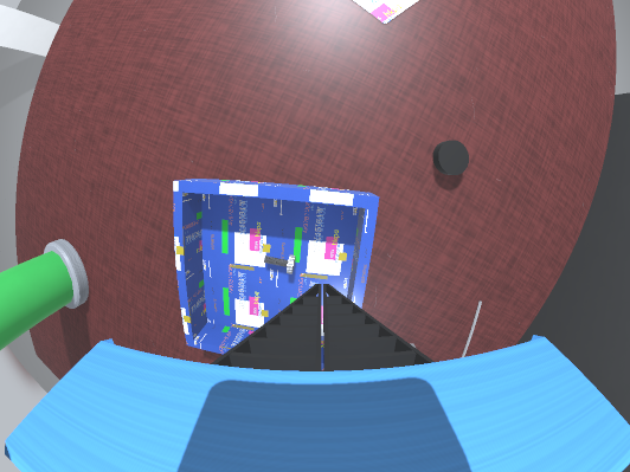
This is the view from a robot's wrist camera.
### I'd like to know how much farther the hex key at (471, 329) is than the cap at (450, 157) from where the camera is. (Unit: millimetres) Number only.
44

### Is the camera more than 500 mm away from the bolt at (282, 262)? True or false?
false

### Does the surface at (550, 147) or the surface at (43, 194) sit farther from the camera?
surface at (43, 194)

### What is the distance between the camera and the tray at (254, 232) in millimetres? Number only.
201

### Give me the range from the camera to the surface at (441, 245). (Unit: millimetres) Number only.
197

